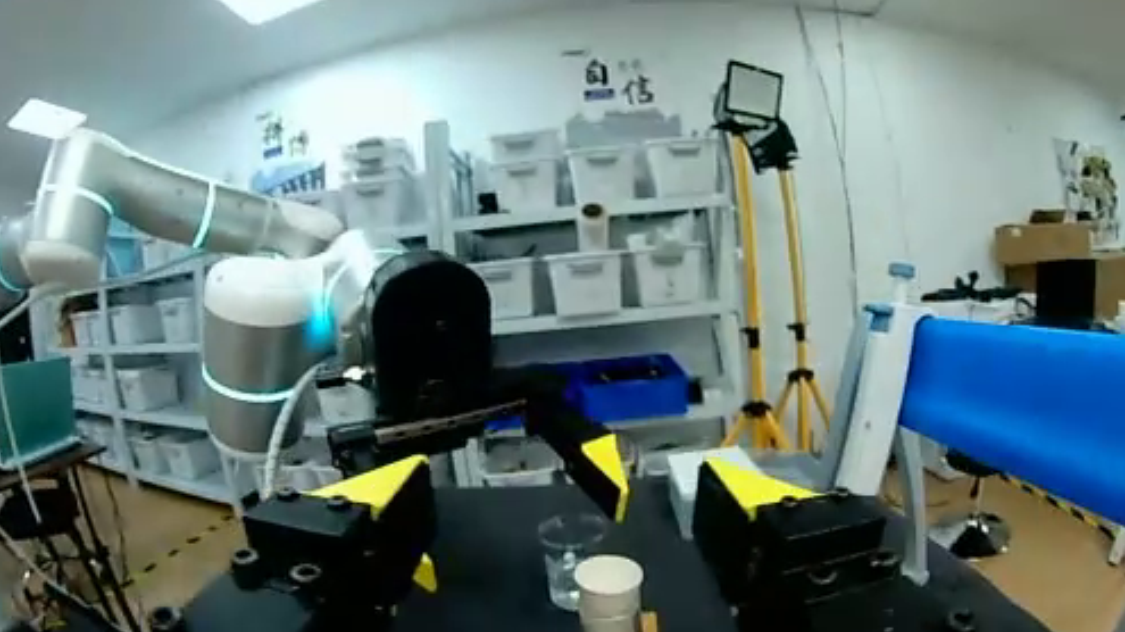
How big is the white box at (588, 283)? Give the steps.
Actual size ≈ 24.5 cm
Edge pixels: (552, 286), (618, 281)
Apparent size = √((618 - 552)² + (286 - 281)²) = 66 px
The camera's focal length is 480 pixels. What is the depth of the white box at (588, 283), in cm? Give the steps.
Distance from the camera = focal length · actual size / apparent size = 480 · 24.5 / 66 = 178.2 cm
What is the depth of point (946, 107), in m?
2.243
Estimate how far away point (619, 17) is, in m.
2.353
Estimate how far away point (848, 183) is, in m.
2.305
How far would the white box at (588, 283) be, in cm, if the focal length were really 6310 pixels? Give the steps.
Distance from the camera = focal length · actual size / apparent size = 6310 · 24.5 / 66 = 2342.3 cm
